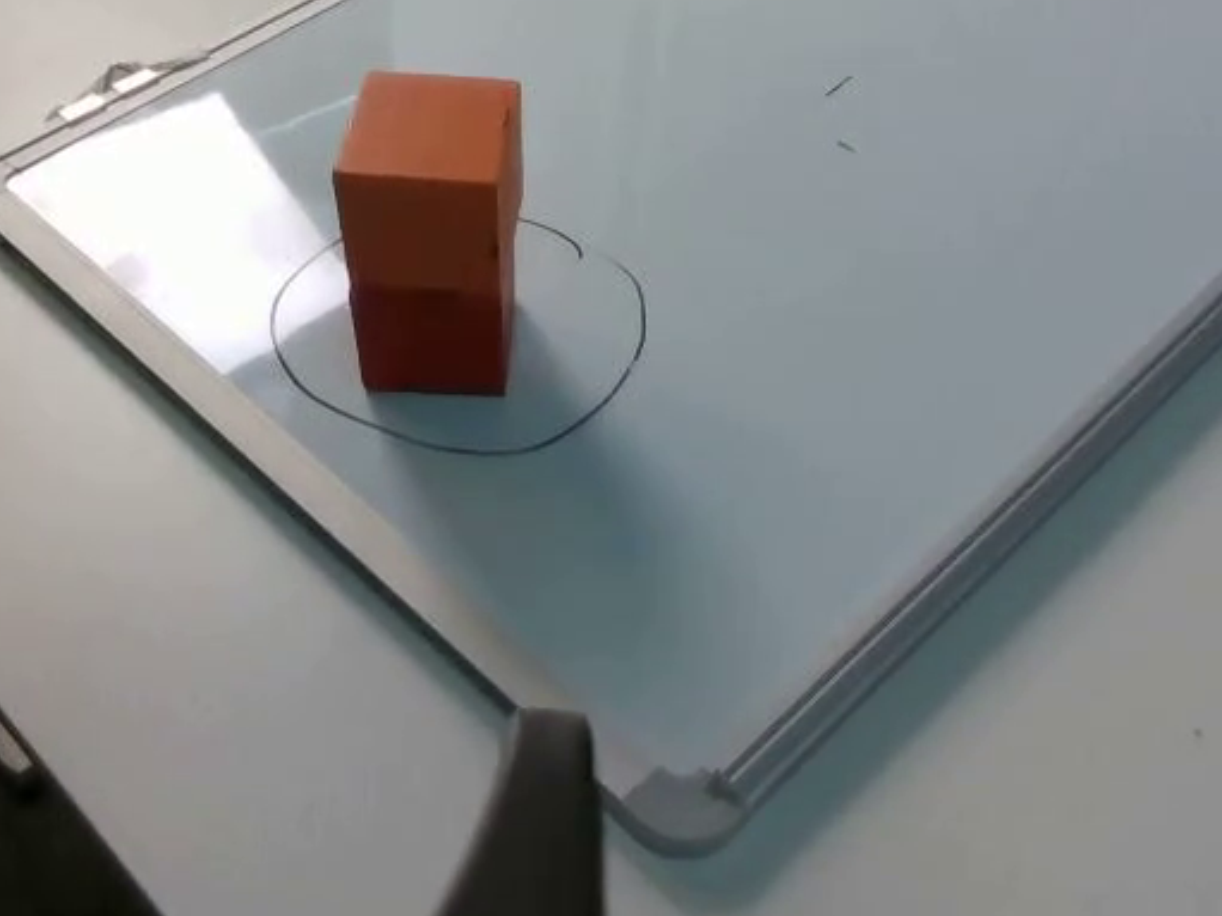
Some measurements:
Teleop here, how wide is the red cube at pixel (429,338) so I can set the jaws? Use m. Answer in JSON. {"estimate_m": 0.054}
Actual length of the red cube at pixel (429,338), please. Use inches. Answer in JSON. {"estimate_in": 4.2}
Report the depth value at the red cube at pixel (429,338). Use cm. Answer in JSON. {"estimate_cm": 48.2}
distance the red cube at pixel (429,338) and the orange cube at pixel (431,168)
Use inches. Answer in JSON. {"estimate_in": 2.7}
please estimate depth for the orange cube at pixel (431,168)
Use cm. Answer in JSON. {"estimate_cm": 43.2}
